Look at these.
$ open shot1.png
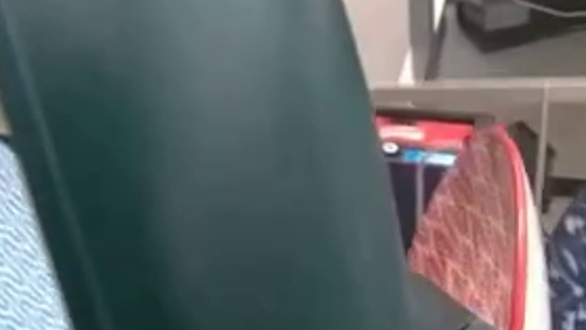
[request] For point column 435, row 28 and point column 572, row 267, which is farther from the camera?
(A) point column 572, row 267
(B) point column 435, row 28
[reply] B
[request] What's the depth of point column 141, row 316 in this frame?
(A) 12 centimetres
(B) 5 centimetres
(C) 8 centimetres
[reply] B
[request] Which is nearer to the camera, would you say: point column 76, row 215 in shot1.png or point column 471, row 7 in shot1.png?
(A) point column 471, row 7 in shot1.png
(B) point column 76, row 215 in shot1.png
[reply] B
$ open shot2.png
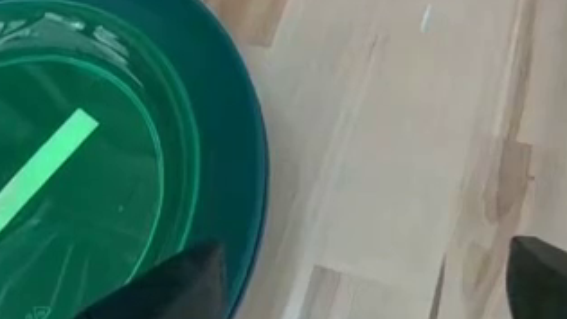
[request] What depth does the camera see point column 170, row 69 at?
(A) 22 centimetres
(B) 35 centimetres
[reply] A
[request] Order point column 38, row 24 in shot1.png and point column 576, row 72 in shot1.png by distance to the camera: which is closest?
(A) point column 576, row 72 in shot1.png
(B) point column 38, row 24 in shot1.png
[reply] B
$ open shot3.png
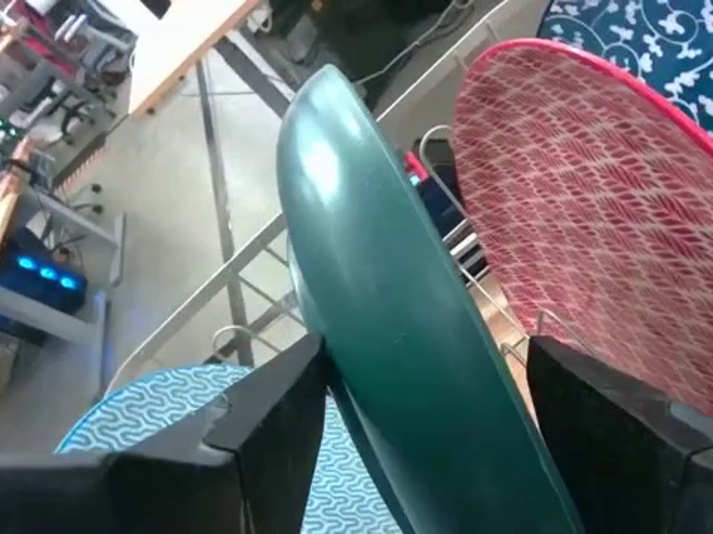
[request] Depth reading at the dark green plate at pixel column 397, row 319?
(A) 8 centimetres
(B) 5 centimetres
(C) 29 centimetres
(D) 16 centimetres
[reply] A
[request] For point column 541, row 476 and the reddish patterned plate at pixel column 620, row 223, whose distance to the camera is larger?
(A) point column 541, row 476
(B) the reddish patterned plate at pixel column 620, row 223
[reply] B
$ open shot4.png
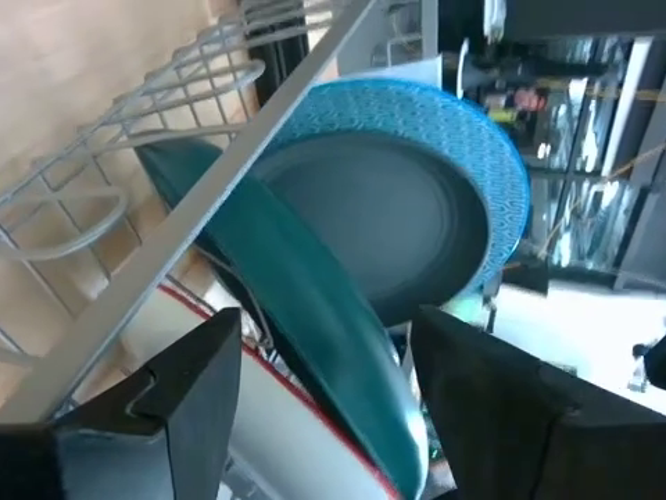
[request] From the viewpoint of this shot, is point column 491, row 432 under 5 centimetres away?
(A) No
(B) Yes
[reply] A
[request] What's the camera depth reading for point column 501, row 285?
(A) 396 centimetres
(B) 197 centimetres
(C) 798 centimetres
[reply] A
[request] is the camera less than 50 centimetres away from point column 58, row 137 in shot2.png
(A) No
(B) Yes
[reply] B
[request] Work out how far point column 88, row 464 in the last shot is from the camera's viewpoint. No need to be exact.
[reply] 4 centimetres
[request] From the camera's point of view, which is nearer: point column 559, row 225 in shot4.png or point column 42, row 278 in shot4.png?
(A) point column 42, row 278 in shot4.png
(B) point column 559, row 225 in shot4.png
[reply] A
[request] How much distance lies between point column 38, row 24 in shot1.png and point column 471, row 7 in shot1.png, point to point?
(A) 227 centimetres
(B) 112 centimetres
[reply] A
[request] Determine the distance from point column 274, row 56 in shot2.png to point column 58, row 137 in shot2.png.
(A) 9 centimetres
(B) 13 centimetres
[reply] A
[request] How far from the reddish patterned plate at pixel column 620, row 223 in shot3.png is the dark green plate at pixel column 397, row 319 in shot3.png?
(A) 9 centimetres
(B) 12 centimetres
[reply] B
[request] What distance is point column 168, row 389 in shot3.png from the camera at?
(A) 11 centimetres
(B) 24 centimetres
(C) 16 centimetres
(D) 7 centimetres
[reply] B
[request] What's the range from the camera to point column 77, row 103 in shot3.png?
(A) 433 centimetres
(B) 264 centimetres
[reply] A
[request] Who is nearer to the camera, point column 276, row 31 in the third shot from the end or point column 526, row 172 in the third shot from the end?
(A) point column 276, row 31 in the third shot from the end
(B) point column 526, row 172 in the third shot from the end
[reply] B
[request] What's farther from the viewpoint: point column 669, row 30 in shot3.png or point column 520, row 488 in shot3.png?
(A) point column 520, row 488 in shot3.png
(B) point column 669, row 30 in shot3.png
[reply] B
